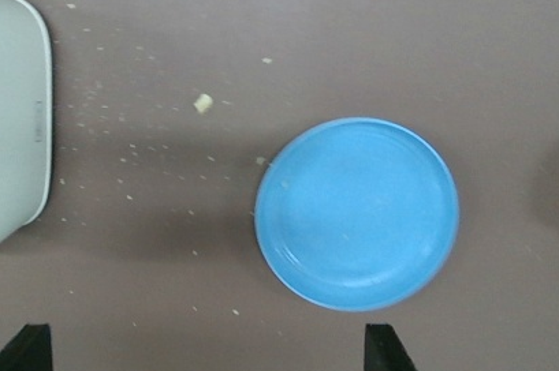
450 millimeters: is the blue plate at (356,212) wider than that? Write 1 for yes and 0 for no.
0

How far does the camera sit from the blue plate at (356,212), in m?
0.542

